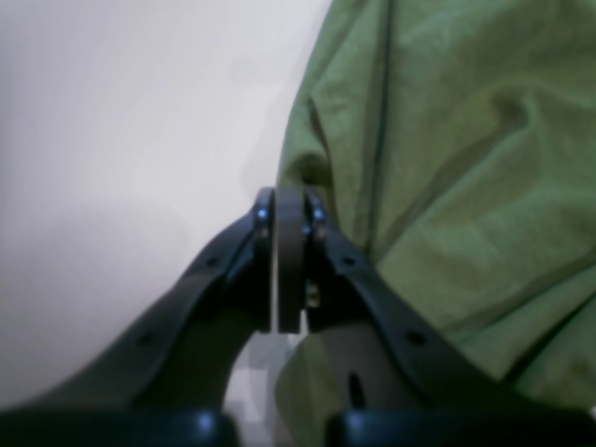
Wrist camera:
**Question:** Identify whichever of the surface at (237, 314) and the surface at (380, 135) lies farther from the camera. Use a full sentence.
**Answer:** Between the surface at (237, 314) and the surface at (380, 135), the more distant from the lens is the surface at (380, 135).

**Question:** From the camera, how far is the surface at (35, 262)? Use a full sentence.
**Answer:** Measured from the camera, the surface at (35, 262) is 0.166 meters away.

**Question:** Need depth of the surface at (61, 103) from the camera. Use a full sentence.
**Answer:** The picture puts the surface at (61, 103) at a depth of 0.178 meters.

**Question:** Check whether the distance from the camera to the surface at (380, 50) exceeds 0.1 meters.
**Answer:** Yes.

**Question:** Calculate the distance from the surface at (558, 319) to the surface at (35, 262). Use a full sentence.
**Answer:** The 3D distance between the surface at (558, 319) and the surface at (35, 262) comes to 0.243 meters.

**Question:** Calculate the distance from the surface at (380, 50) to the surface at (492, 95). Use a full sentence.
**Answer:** A straight line from the surface at (380, 50) to the surface at (492, 95) would be 0.058 meters long.

